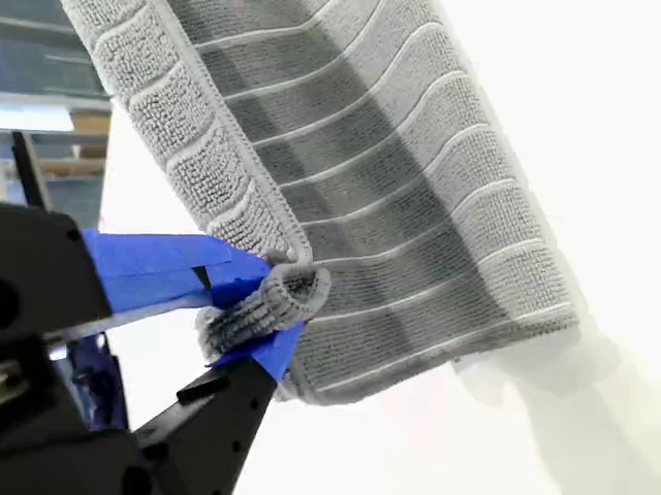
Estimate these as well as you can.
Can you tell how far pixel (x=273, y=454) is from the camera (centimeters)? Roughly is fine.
Roughly 38 centimeters.
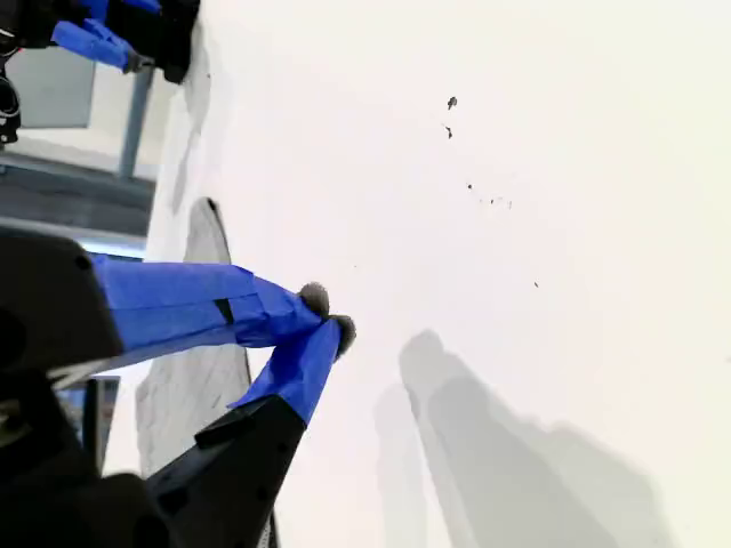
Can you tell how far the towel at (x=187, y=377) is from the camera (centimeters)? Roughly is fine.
Roughly 39 centimeters.
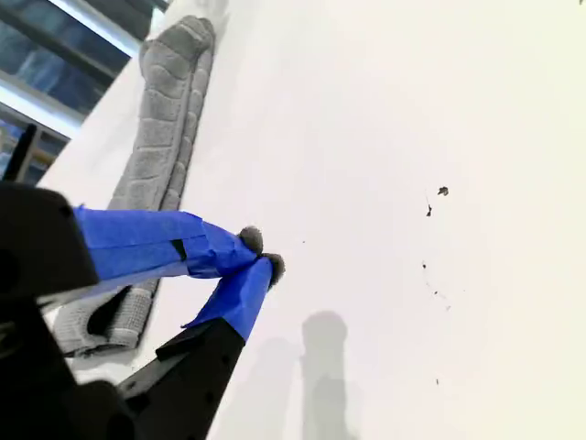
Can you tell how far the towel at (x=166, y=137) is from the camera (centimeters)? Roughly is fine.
Roughly 34 centimeters.
